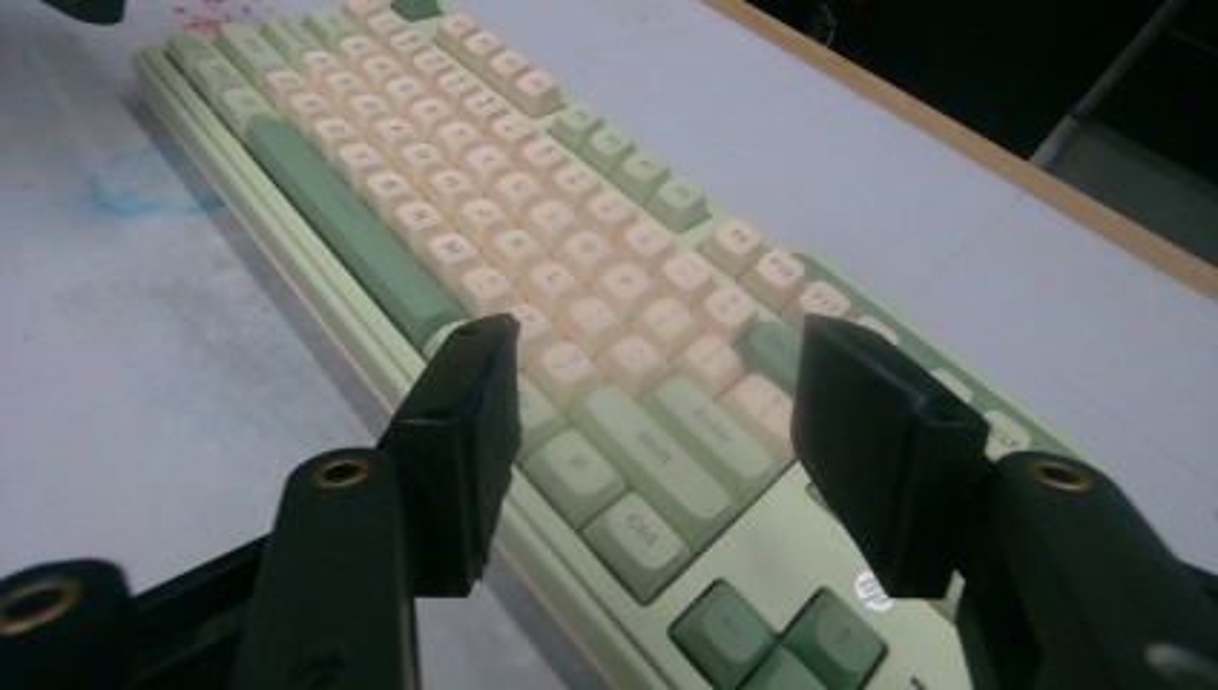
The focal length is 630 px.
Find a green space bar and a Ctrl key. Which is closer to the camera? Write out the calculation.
Green space bar: at (417, 303), depth ~ 18.4 cm
Ctrl key: at (642, 550), depth ~ 14.8 cm
Comparison: 14.8 < 18.4
Answer: Ctrl key
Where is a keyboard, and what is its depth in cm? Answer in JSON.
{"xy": [446, 194], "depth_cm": 21.7}
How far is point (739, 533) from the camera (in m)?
0.16
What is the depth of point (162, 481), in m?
0.16
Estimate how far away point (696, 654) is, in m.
0.14
